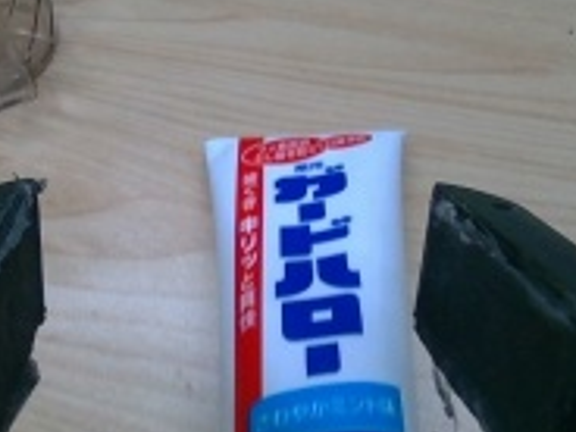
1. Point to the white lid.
No white lid in view.
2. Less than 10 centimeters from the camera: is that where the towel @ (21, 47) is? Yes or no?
Not found.
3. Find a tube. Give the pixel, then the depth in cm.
(314, 349), 14.6 centimeters
